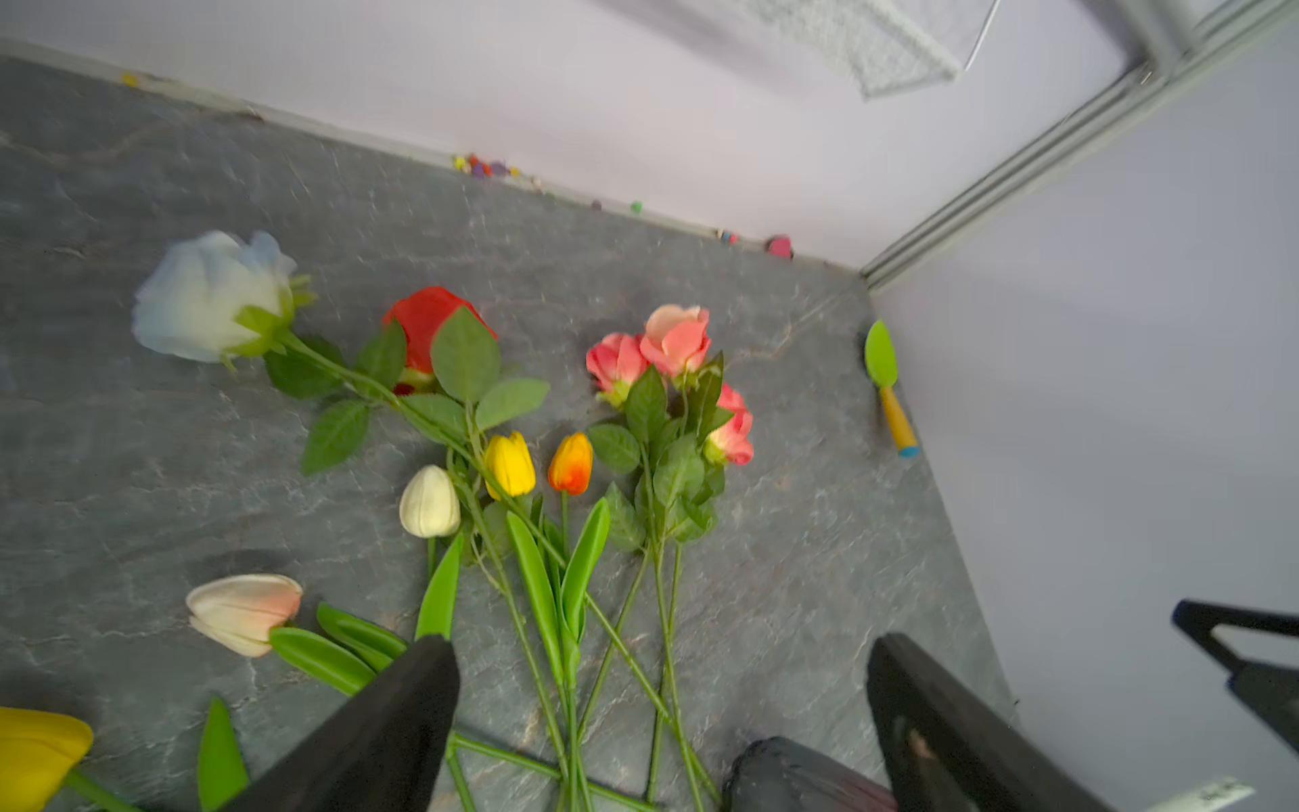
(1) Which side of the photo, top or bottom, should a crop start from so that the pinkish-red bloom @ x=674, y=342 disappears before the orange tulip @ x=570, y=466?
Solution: Top
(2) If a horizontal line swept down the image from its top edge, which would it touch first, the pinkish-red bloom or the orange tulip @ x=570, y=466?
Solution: The pinkish-red bloom
